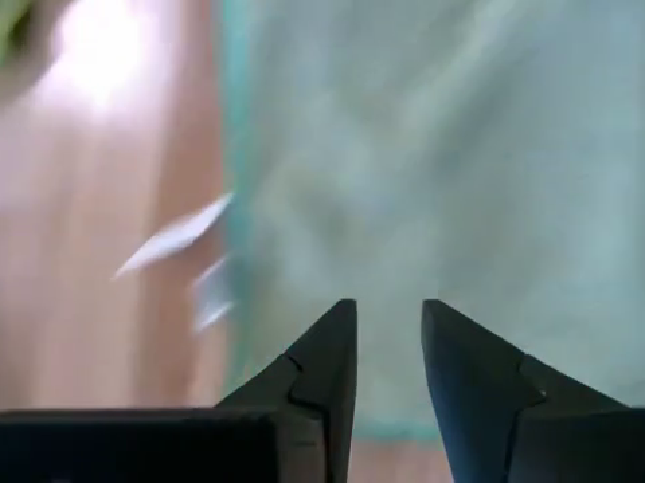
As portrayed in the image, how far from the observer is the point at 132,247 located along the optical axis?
23.1cm

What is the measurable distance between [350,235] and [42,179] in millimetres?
194

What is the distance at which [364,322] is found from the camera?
0.18 m

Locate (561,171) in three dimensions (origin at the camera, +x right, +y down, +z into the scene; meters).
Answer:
(0.083, -0.024, 0.144)

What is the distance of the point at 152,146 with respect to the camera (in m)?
0.23

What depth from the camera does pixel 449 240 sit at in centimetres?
16.1

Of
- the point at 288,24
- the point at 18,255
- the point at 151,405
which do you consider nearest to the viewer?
the point at 288,24

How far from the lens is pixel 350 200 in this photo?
17.9cm

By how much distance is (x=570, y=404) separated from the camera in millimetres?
55

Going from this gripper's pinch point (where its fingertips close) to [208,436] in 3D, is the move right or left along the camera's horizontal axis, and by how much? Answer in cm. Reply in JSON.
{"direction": "left", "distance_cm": 2.7}

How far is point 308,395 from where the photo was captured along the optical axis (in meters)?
0.06

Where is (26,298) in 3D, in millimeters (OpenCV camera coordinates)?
(-174, 34, 268)

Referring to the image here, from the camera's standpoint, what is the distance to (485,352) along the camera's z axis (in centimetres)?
7.3

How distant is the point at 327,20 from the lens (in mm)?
183

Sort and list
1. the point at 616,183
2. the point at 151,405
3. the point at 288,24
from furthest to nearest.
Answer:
the point at 151,405, the point at 288,24, the point at 616,183

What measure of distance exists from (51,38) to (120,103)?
69 mm

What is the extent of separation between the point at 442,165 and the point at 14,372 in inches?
10.92

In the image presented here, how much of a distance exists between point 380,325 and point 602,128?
106mm

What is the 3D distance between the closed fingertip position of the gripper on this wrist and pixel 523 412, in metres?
0.05

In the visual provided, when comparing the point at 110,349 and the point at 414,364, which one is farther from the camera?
the point at 110,349

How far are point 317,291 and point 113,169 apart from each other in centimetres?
13.3

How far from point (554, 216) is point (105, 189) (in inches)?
8.58

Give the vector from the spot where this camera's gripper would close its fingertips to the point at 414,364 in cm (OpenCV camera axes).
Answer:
(1.7, 2.8, 5.9)

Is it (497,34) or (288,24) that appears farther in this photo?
(288,24)

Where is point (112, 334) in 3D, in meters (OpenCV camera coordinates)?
(-0.111, 0.049, 0.237)

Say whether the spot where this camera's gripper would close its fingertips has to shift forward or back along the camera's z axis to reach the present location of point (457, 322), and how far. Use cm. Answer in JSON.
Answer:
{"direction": "back", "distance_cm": 2.0}

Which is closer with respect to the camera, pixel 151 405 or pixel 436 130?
pixel 436 130
